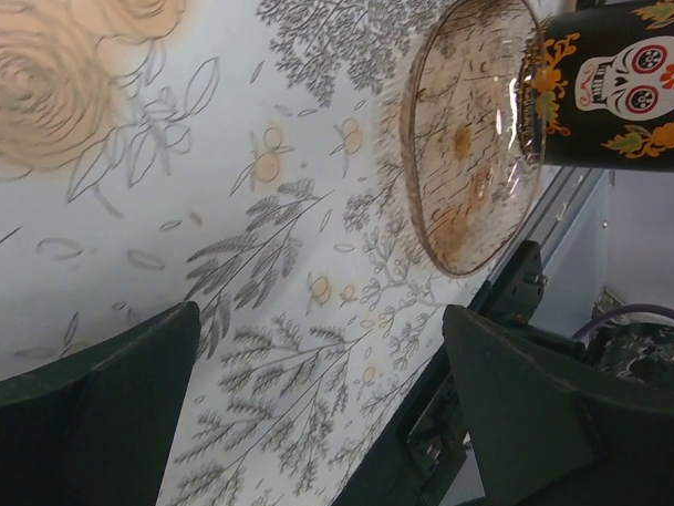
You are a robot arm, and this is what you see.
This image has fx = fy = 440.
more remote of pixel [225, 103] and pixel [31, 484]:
pixel [225, 103]
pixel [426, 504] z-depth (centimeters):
32
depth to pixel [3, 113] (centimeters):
10
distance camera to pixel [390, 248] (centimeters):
23
